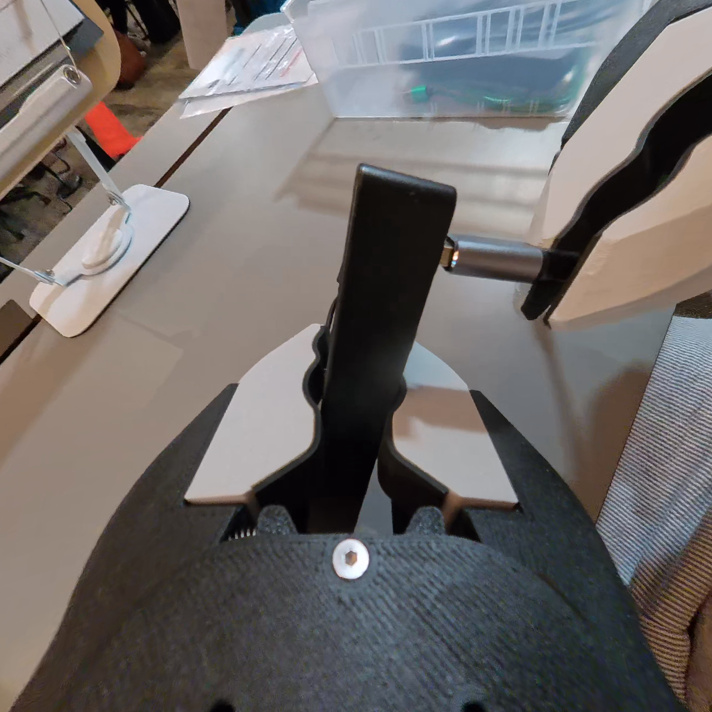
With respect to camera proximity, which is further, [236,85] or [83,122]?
[83,122]

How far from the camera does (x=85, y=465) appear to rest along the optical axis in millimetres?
265

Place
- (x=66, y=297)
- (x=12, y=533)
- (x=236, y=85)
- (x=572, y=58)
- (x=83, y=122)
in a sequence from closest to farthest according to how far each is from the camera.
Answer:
(x=572, y=58) < (x=12, y=533) < (x=66, y=297) < (x=236, y=85) < (x=83, y=122)

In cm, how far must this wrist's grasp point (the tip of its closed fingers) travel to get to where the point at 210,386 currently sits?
17.4

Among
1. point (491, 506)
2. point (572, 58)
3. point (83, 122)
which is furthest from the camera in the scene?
point (83, 122)

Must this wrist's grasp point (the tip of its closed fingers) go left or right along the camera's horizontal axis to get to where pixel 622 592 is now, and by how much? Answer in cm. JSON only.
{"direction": "right", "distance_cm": 4.6}

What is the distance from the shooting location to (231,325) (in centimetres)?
28.2

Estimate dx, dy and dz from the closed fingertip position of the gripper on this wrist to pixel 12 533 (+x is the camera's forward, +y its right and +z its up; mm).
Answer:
(114, -296, -163)

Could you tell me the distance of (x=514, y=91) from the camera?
26.0cm

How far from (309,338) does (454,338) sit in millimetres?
128

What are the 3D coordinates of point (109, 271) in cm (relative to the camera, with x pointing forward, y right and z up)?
(37.6, -30.9, 10.7)

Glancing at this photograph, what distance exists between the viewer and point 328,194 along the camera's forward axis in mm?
316

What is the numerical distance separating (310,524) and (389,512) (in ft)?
0.300

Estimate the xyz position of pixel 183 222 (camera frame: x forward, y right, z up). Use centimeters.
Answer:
(37.8, -21.8, 16.9)

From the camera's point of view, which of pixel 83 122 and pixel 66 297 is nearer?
pixel 66 297

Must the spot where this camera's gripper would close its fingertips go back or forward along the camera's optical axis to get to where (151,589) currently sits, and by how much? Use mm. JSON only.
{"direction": "back", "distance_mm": 94}

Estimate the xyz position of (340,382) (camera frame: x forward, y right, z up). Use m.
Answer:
(0.082, -0.004, -0.007)

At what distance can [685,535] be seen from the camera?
0.615ft

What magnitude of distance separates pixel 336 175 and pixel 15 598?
1.519 ft

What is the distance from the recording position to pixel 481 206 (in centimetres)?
25.0

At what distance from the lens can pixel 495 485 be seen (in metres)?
0.065

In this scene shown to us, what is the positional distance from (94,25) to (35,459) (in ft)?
1.326

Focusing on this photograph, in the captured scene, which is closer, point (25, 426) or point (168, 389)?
point (168, 389)

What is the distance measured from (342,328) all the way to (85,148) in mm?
438

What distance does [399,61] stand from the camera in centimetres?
27.7

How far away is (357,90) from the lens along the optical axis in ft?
1.056

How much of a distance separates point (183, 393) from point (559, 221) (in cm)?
28.6
